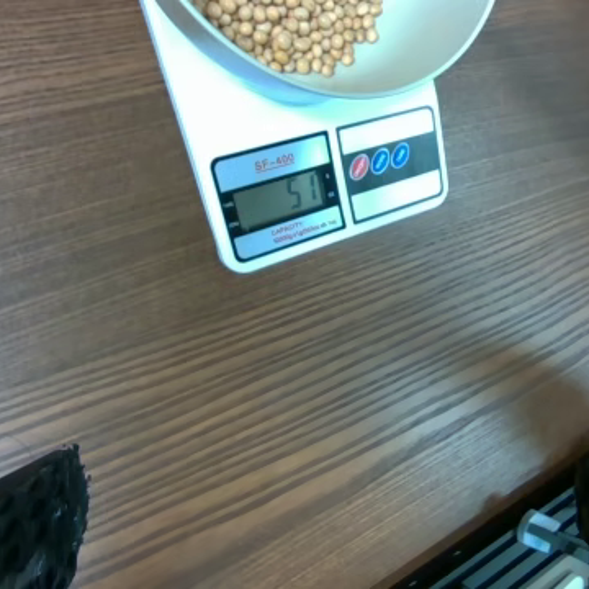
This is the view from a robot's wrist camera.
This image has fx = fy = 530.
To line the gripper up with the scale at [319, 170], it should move 1.3 centimeters left and 0.6 centimeters up.
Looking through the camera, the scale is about 29.1 centimeters away.
